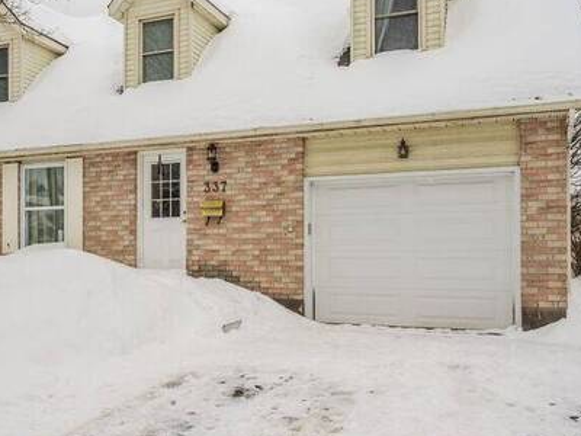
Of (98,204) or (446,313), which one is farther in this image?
(98,204)

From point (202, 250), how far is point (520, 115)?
5.12 m

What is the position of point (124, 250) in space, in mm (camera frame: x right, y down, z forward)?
(-2930, 577, 10200)

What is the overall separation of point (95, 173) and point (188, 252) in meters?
2.36

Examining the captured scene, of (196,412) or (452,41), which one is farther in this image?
(452,41)

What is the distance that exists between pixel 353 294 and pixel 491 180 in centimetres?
254

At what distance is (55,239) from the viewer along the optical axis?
10795 mm

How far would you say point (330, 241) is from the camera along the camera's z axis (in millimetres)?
9176

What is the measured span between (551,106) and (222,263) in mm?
5182

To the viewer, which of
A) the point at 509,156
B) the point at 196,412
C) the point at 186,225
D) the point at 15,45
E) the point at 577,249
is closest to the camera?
the point at 196,412

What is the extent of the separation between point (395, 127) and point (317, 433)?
5270 millimetres

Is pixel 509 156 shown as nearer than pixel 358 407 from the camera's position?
No

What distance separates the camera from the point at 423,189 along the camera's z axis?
345 inches

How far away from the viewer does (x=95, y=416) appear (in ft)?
15.0

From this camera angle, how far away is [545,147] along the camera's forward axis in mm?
8073

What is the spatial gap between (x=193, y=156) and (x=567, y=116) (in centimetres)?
548

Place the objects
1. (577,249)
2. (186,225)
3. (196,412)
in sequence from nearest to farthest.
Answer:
(196,412)
(186,225)
(577,249)

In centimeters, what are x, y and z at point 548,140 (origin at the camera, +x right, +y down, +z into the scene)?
(334, -103, 806)

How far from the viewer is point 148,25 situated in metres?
10.9

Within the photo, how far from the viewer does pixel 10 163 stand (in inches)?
428

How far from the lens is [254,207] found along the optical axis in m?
9.42

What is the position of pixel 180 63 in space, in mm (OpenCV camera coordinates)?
(-2027, -2861, 10602)

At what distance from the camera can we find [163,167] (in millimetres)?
10125
